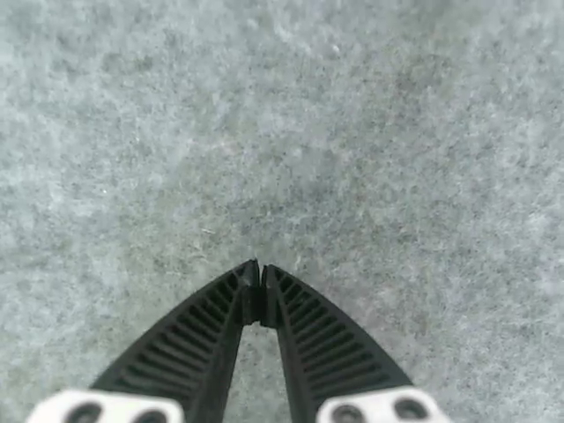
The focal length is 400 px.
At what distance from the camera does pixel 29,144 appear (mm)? Maybe 128 millimeters.
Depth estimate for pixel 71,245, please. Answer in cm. 13.0 centimeters from the camera.
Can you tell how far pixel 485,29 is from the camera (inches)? Its depth is about 5.6 inches.
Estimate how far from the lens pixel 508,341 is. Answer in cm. It's roughly 15.3 centimeters from the lens.
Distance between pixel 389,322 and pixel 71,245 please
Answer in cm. Looks like 11.3 centimeters.
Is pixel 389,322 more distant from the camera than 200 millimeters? No.
